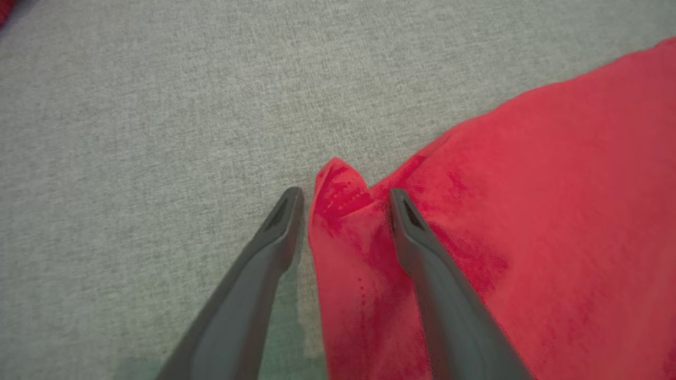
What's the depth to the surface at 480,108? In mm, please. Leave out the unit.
111
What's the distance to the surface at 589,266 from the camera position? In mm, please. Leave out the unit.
94
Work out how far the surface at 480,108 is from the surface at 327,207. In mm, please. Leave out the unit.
79
